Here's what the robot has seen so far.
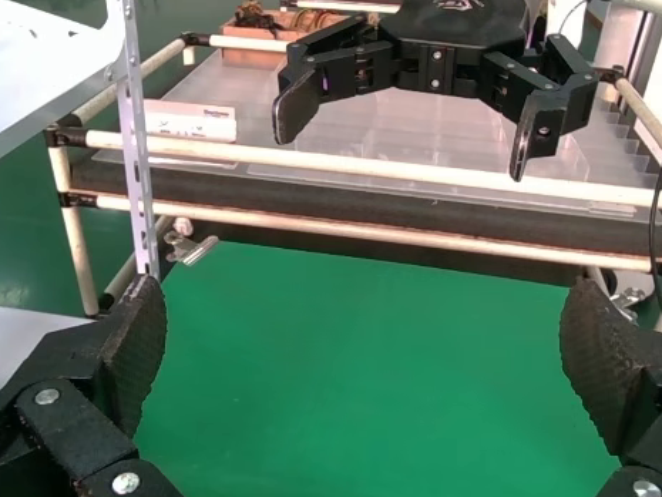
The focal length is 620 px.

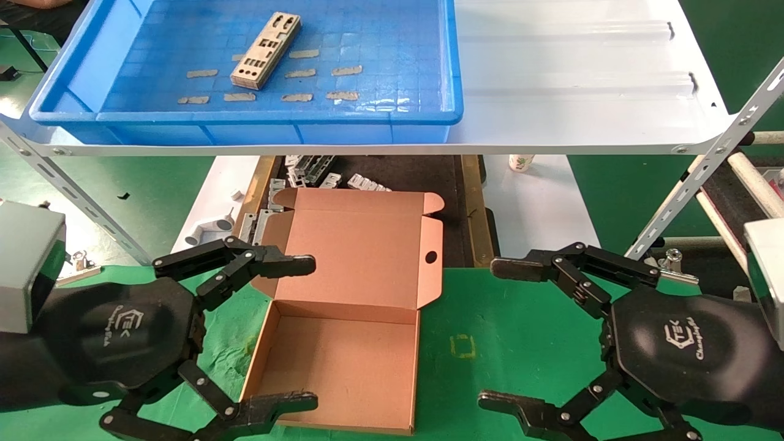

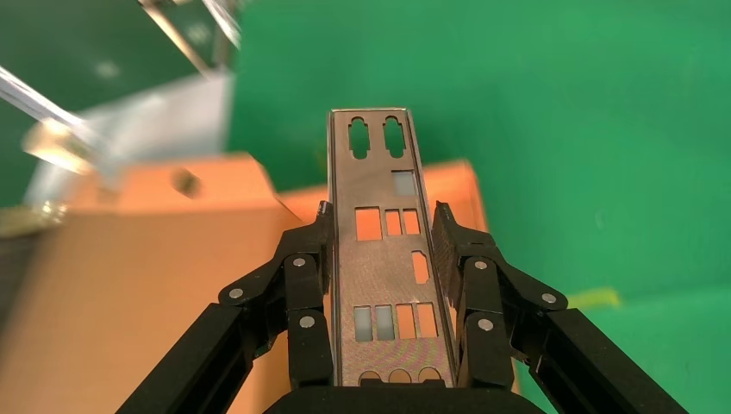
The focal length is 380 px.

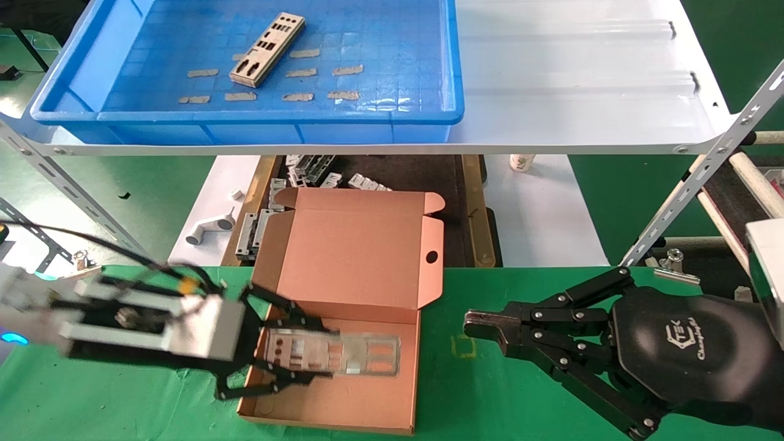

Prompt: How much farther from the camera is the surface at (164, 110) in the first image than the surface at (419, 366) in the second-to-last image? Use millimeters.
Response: 1082 millimeters.

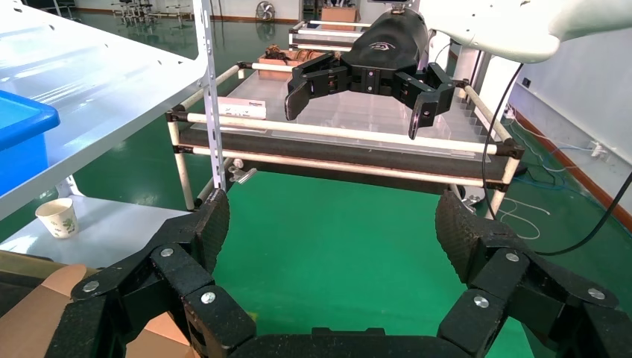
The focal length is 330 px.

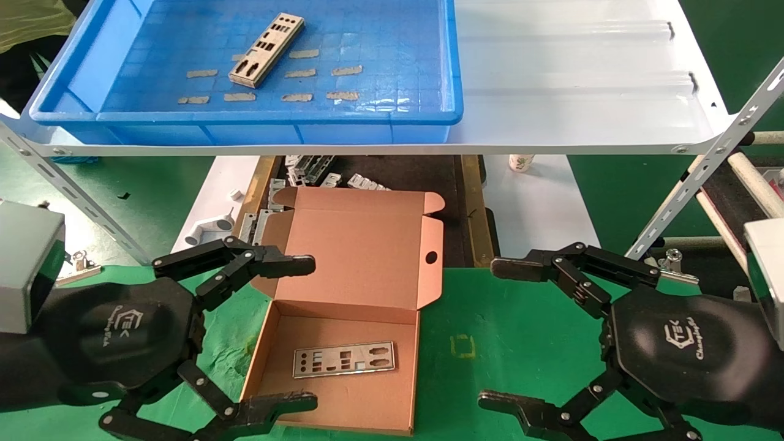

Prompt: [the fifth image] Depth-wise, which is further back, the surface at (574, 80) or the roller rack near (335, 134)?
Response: The surface at (574, 80).

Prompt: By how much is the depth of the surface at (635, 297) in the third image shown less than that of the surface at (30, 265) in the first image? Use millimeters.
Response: 1858 millimeters.

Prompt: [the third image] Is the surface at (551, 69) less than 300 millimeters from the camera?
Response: No.

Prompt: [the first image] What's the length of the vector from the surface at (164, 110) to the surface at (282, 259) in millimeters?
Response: Approximately 512 millimeters.

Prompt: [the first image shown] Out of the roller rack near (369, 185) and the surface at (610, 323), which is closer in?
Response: The surface at (610, 323).

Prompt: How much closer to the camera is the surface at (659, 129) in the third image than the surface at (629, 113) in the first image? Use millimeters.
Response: 1067 millimeters.

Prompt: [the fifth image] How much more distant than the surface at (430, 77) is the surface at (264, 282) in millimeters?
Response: Approximately 270 millimeters.

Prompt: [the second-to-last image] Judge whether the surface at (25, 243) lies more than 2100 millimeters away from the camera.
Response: No.

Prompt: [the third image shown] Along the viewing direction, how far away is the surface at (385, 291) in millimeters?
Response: Approximately 149 millimeters.

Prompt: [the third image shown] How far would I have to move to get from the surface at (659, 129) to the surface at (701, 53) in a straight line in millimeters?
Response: Approximately 98 millimeters.

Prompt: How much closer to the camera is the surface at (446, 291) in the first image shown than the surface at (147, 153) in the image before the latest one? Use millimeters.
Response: 1637 millimeters.

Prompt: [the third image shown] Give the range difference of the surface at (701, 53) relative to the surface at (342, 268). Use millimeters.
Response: Approximately 210 millimeters.

